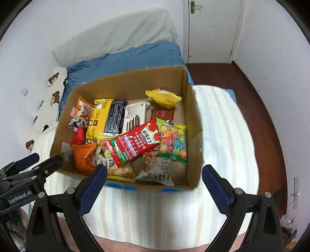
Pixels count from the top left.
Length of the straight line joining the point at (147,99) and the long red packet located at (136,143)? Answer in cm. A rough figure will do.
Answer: ~15 cm
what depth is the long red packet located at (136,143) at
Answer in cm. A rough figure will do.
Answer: ~25 cm
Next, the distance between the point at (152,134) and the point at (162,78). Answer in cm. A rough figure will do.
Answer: ~14 cm
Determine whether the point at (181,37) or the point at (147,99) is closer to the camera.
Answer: the point at (147,99)
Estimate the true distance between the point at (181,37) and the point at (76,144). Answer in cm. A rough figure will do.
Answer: ~162 cm
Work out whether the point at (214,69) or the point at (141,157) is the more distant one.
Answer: the point at (214,69)
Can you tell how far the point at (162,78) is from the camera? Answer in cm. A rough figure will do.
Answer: ~27 cm
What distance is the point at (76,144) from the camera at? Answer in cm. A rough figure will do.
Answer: ~28 cm
